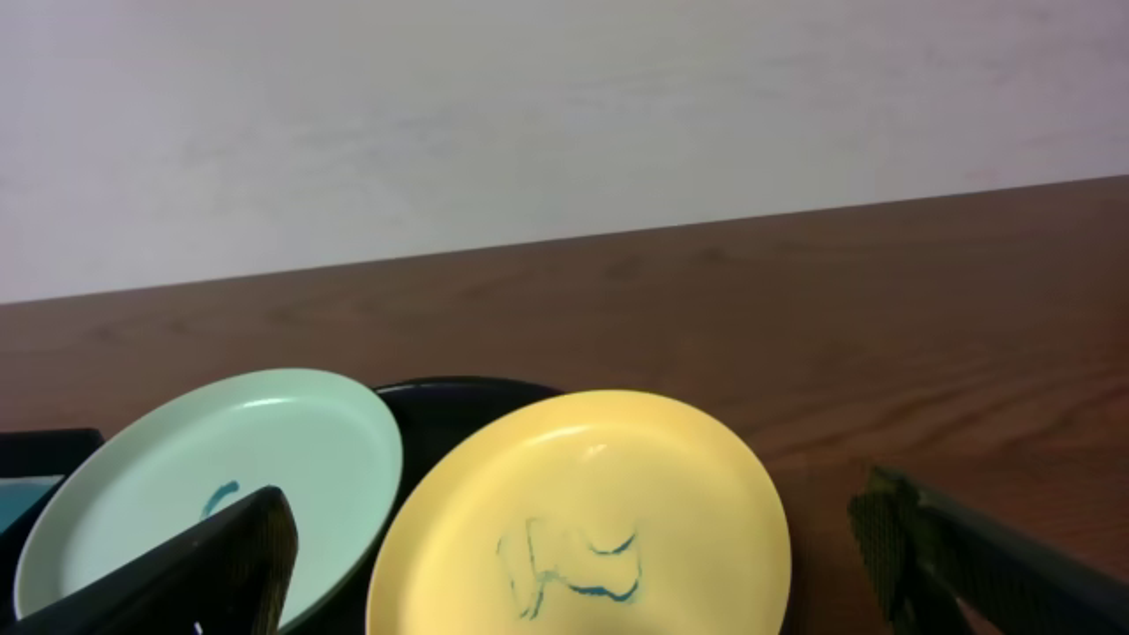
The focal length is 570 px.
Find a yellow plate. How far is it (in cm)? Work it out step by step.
Pixel: (593, 526)
Edge pixels: (401, 513), (782, 513)
Size in the image = 782 - 401 = 381 px
Actual size ≈ 17.8 cm
Depth = focal length · actual size / size in the image = 570 · 17.8 / 381 = 26.6 cm
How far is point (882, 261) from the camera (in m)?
0.488
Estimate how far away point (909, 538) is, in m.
0.083
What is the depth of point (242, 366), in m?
0.482
